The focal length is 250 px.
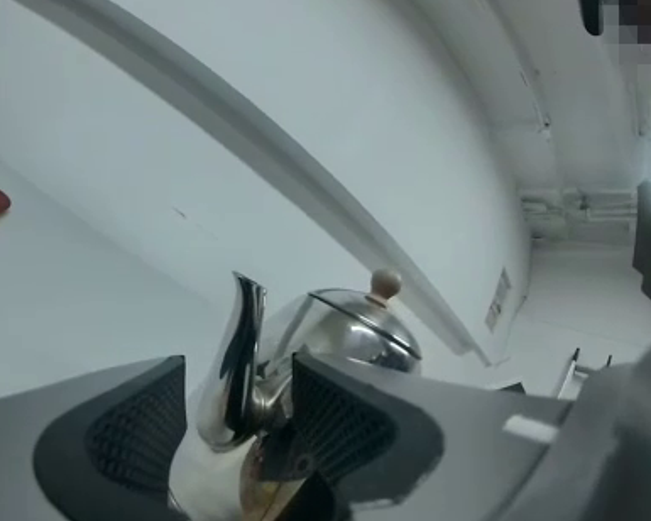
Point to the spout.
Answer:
(244,352)

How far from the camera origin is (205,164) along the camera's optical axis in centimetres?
87.0

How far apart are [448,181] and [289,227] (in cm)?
112.4

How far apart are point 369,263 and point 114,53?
1572 mm

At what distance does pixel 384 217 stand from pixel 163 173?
1.017 metres

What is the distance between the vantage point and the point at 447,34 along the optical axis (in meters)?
1.490

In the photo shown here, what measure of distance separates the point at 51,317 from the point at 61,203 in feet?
2.448

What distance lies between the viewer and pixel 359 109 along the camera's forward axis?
1.107 m

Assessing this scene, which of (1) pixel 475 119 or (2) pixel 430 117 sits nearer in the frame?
(2) pixel 430 117

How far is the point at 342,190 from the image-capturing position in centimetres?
112.5

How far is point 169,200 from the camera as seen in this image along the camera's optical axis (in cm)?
81.2

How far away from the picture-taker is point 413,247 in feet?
4.714

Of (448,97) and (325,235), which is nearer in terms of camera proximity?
(325,235)

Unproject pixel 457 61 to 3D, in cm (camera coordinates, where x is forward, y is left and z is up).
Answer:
(165.3, -112.1, 147.2)

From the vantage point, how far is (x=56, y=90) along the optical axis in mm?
471

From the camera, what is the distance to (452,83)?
1.598m

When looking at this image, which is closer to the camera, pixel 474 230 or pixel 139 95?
pixel 139 95

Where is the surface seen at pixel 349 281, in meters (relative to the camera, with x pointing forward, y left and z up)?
(1.383, -0.126, -0.112)
